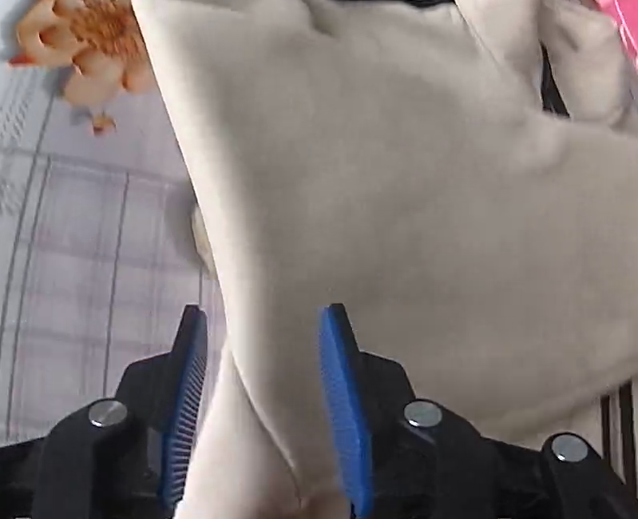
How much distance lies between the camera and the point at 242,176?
6.34 inches

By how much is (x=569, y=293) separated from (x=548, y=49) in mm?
191

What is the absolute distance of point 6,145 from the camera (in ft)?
0.462

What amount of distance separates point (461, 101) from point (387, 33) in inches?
2.12

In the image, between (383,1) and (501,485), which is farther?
(383,1)

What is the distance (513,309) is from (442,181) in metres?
0.064

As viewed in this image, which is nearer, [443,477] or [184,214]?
[443,477]

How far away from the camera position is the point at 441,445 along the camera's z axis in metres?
0.076

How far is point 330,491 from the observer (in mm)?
147

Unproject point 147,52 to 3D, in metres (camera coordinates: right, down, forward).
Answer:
(-0.065, -0.079, 0.168)

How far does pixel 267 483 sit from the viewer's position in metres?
0.130

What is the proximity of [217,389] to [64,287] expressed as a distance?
5.7 centimetres

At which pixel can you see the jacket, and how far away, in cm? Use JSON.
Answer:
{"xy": [416, 145], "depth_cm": 20.4}

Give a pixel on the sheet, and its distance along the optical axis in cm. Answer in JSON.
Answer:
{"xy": [65, 225], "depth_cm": 14.3}

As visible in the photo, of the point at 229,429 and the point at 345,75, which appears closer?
the point at 229,429

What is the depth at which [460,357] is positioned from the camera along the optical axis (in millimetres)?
184

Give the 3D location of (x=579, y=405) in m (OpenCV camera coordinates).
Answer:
(0.128, 0.073, 0.209)

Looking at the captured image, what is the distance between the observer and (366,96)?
197mm

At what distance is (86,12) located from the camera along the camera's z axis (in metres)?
0.171
